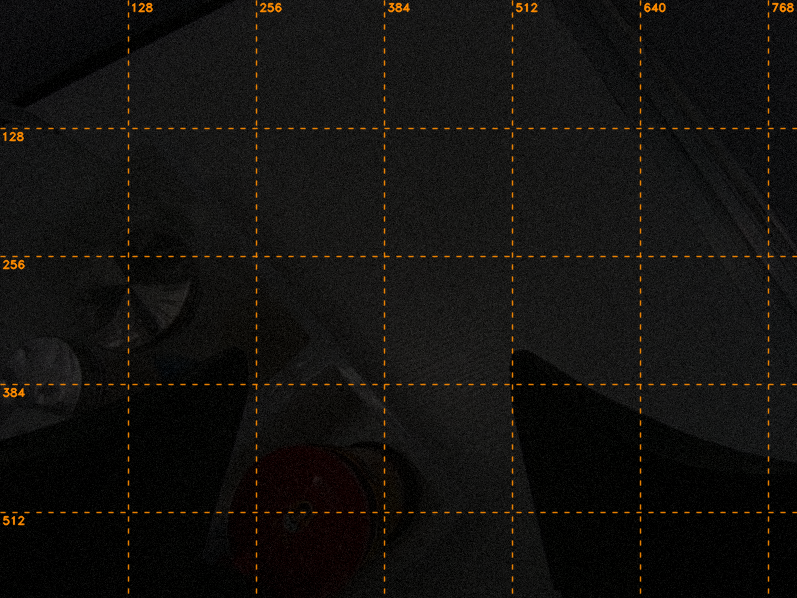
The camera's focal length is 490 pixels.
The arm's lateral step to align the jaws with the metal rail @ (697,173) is 23.3 centimeters right.
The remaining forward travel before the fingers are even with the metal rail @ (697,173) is 23.1 centimeters.
